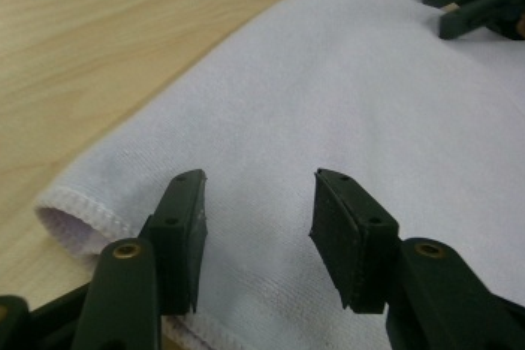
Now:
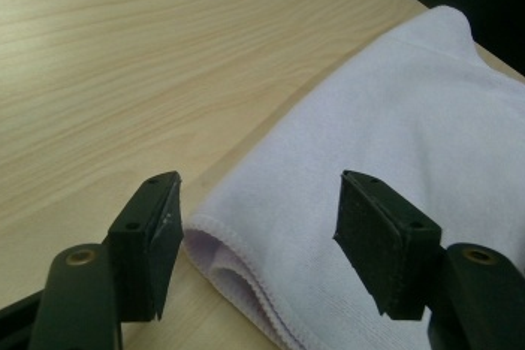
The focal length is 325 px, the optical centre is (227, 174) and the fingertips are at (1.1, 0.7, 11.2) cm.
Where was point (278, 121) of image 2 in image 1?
[192, 70]
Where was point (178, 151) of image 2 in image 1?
[60, 113]
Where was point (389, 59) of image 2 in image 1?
out of view
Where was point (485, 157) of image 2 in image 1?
[440, 100]
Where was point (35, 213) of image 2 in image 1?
out of view
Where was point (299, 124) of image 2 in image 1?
[214, 68]
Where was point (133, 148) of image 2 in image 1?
out of view
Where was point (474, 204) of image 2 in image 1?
[425, 164]
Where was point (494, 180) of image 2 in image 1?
[447, 126]
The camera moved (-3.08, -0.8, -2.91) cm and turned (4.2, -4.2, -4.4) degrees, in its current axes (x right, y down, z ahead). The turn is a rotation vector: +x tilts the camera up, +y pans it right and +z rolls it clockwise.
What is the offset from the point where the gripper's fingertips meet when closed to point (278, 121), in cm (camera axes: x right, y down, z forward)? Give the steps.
Match in image 1: (192, 70)
Lens distortion: small
Corrected for the turn = (192, 70) rotated by (-4.2, 4.2, 4.4) degrees = (223, 95)
Parallax in x = 223 − 278 = -55 px
Pixels from centre = 223 − 227 = -4 px
Depth = (focal length × move right − pixels from centre × move ahead) / parallax = (325 × (-3.08) − (-4) × (-2.91)) / (-55) = (-1001 − 11.64) / (-55) = -1012.64 / (-55) = 18.4 cm
Right of the camera = (x − centre x) × depth / focal length = (278 − 227) × 18.4 / 325 = 2.9 cm
Down from the camera = (y − centre y) × depth / focal length = (121 − 174) × 18.4 / 325 = -3.0 cm
From the fingertips = (right, down, depth) − fingertips = (2.9, -3.0, 18.4) − (1.1, 0.7, 11.2) = (1.8, -3.7, 7.2) cm
Between the fingers? no
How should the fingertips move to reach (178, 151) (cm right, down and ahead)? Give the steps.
Match in image 1: (60, 113)
Lens distortion: small
Corrected for the turn = (60, 113) rotated by (-4.2, 4.2, 4.4) degrees = (95, 128)
Parallax in x = 95 − 178 = -83 px
Pixels from centre = 95 − 227 = -132 px
Depth = (focal length × move right − pixels from centre × move ahead) / parallax = (325 × (-3.08) − (-132) × (-2.91)) / (-83) = (-1001 − 384.12) / (-83) = -1385.12 / (-83) = 16.7 cm
Right of the camera = (x − centre x) × depth / focal length = (178 − 227) × 16.7 / 325 = -2.5 cm
Down from the camera = (y − centre y) × depth / focal length = (151 − 174) × 16.7 / 325 = -1.2 cm
From the fingertips = (right, down, depth) − fingertips = (-2.5, -1.2, 16.7) − (1.1, 0.7, 11.2) = (-3.6, -1.9, 5.5) cm
Between the fingers? no
